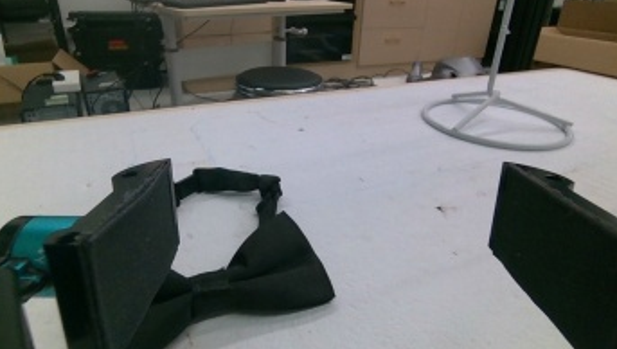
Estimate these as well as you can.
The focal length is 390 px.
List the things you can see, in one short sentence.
There are two black gripper fingers, a bow tie, a teal object, a white table, a grey stand with a ring base, a stool, drawers and cardboard boxes.

How far off is the bow at x=250, y=270 from the spot at pixel x=27, y=252, in meters?
approximately 0.104 m

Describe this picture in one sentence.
A black bow tie lies on a white tabletop between two dark gripper fingers, with a cluttered room behind.

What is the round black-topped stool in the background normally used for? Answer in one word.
Sitting

